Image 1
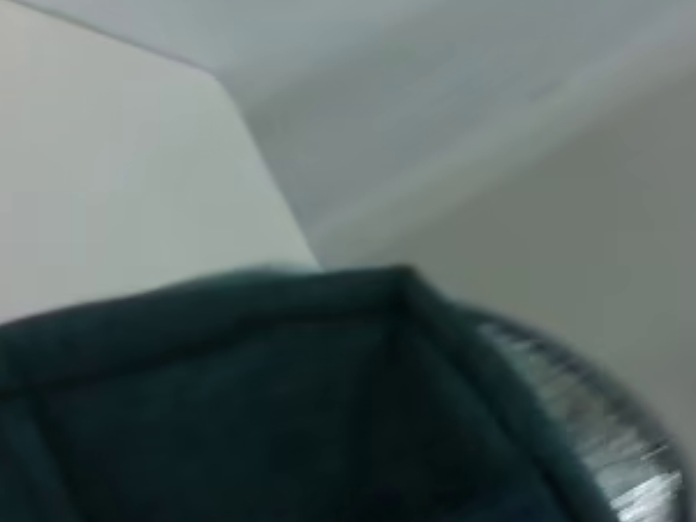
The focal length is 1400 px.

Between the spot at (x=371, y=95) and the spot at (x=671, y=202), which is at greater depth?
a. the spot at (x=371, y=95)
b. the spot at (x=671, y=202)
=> b
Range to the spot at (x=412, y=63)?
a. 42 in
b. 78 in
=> a
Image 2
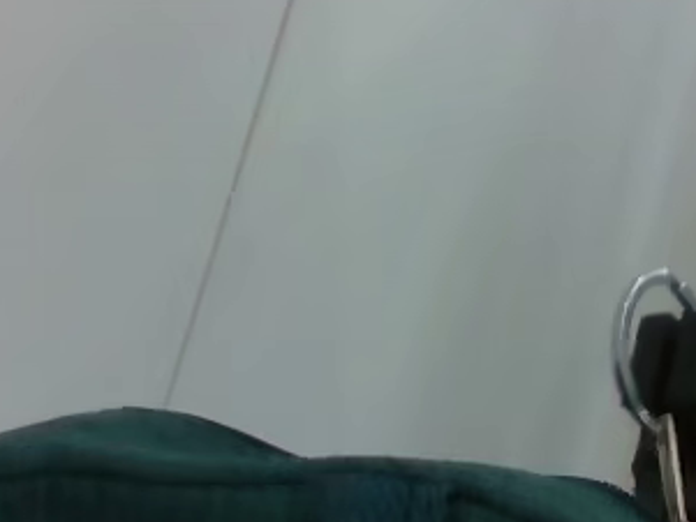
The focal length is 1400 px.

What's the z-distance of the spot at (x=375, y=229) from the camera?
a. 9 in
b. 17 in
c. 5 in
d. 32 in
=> d
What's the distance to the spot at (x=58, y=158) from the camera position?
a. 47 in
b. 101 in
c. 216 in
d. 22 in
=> d
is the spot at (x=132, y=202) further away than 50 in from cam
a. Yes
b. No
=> b
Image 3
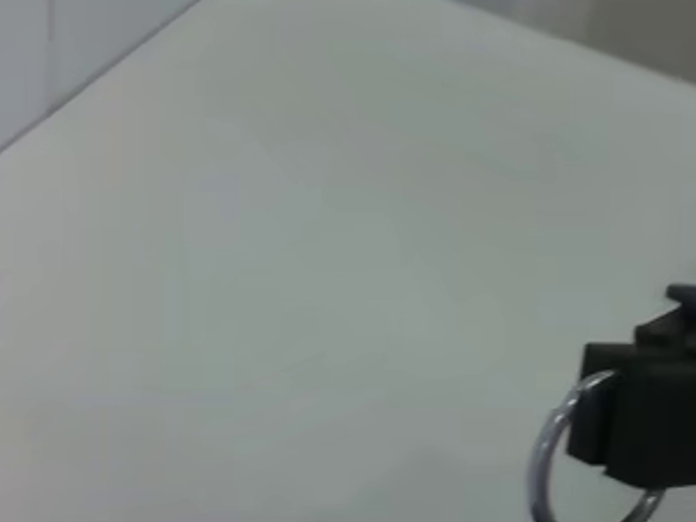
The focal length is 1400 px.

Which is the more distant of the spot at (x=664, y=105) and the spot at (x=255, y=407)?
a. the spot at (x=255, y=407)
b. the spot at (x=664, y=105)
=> b
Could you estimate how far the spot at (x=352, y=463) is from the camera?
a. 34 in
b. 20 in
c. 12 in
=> b
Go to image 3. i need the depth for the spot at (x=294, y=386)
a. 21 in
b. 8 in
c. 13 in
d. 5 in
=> a
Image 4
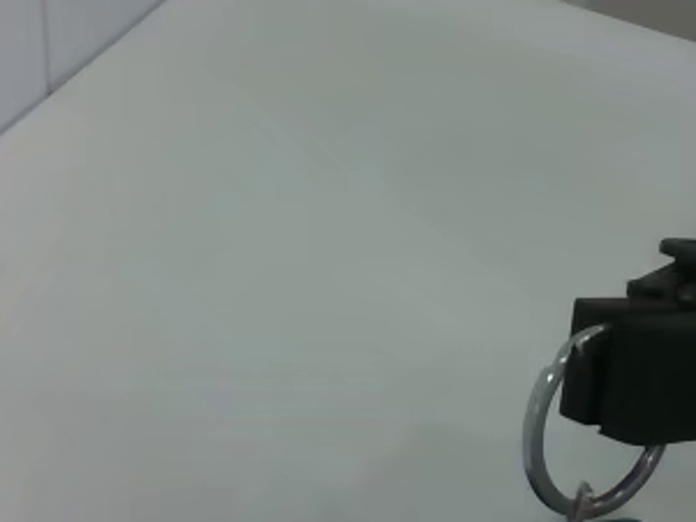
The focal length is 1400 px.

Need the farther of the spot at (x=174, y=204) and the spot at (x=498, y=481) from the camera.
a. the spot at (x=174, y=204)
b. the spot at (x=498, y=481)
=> a
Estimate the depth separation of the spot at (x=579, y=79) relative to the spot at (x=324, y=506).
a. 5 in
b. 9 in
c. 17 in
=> b
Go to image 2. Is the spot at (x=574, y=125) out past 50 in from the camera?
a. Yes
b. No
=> b
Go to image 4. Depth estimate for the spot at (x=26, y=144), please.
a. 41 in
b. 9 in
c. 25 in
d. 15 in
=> c
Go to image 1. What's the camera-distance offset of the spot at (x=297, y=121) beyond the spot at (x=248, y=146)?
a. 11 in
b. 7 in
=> b
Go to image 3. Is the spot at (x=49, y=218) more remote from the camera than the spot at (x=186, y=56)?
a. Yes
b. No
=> b
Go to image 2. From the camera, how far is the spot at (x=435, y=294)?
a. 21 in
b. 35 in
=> b
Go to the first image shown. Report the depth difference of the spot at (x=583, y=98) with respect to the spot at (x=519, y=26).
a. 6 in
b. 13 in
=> b
